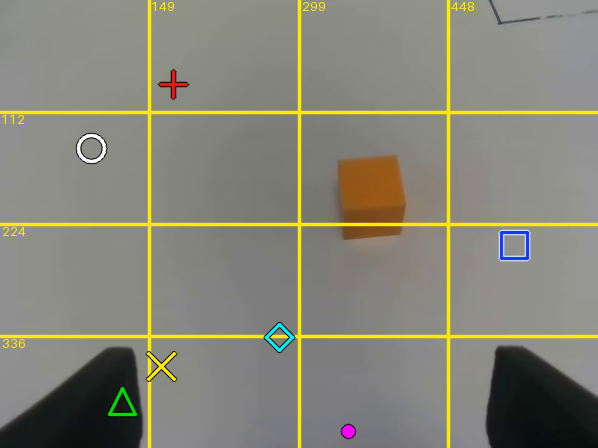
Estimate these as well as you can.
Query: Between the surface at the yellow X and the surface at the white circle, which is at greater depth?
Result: the surface at the white circle
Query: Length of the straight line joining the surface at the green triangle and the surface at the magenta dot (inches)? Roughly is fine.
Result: about 9 inches
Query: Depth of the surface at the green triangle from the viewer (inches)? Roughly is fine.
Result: about 4 inches
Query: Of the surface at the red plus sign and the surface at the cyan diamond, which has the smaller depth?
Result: the surface at the cyan diamond
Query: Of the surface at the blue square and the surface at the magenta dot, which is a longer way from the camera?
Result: the surface at the blue square
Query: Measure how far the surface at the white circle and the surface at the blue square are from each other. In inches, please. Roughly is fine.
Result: about 14 inches
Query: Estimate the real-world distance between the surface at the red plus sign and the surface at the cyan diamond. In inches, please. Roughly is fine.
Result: about 11 inches
